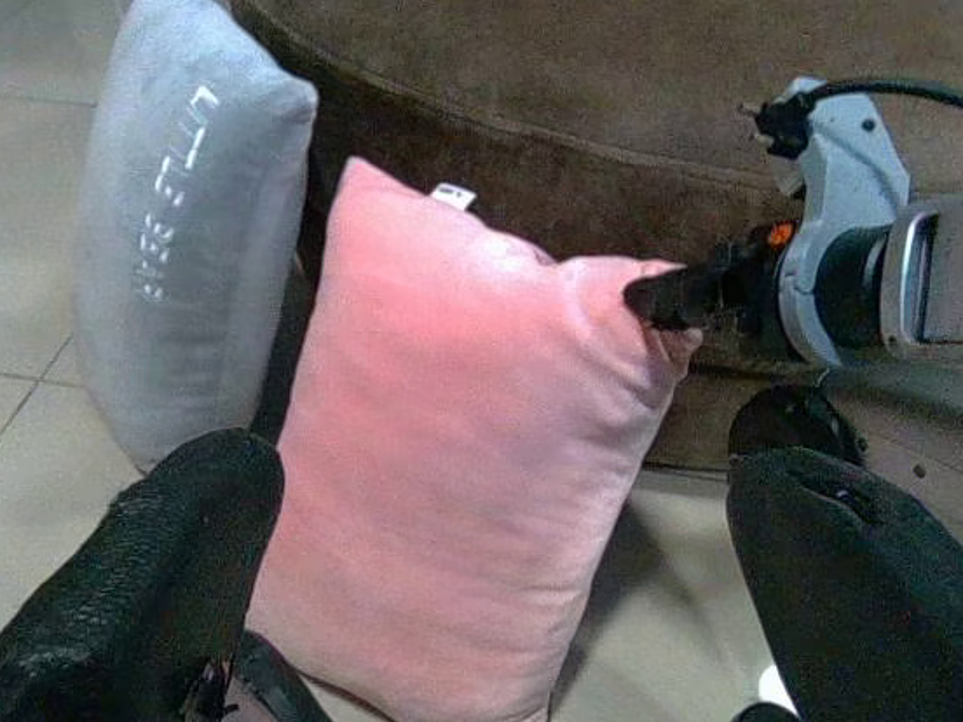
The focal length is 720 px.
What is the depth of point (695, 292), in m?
0.330
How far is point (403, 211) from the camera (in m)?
0.457
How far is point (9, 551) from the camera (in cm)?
65.2
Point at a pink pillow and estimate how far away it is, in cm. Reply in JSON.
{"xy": [463, 503], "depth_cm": 44.5}
